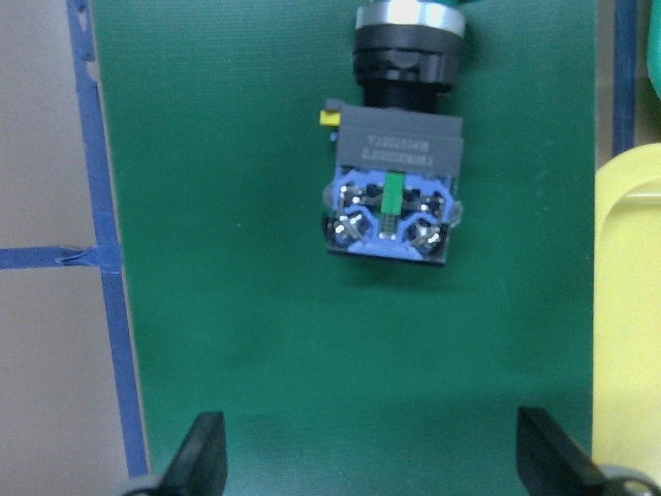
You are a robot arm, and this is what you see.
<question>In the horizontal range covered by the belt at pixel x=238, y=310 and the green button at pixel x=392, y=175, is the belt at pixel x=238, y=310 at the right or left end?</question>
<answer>left</answer>
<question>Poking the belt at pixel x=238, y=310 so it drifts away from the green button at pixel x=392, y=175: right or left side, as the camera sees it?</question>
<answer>right</answer>
